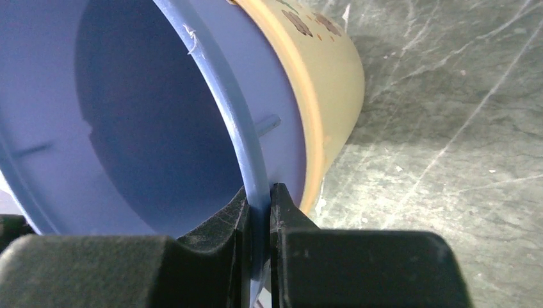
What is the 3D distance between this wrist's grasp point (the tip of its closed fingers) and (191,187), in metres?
0.108

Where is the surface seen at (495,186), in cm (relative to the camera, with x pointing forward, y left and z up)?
(28.6, -22.7, -3.5)

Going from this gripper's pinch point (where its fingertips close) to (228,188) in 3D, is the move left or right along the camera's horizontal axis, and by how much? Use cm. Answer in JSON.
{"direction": "left", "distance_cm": 3.3}

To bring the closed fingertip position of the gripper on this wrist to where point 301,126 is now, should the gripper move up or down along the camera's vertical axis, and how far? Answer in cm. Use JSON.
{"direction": "up", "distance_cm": 3.4}

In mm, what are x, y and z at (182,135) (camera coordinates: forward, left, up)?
(235, 79, 15)

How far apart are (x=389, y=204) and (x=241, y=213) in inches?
12.93

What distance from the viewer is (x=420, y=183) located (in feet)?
1.121

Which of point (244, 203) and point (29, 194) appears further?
point (29, 194)

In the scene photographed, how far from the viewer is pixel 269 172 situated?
128 mm

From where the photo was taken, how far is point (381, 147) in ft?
1.228

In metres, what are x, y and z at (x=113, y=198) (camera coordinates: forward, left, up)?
(0.244, 0.144, -0.040)

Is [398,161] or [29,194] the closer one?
[29,194]

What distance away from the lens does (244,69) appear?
4.96 inches

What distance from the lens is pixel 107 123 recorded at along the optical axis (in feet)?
0.769

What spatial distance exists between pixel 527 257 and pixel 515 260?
0.037 ft

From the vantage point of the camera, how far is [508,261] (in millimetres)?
284

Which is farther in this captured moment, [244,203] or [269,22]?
[269,22]

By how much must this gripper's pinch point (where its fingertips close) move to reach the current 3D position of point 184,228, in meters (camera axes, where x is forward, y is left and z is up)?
(0.079, 0.070, -0.043)

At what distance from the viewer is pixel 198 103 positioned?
22.7 cm

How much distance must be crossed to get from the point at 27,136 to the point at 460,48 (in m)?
0.413

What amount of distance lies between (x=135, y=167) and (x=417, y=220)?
32.8 centimetres

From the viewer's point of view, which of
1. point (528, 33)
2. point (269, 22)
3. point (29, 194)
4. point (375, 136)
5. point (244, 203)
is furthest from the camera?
point (375, 136)

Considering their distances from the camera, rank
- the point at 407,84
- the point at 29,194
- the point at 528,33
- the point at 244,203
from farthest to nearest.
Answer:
the point at 407,84, the point at 528,33, the point at 29,194, the point at 244,203

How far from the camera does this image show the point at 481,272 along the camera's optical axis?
0.302m

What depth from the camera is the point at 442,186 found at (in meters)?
0.323

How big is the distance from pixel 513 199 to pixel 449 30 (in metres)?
0.189
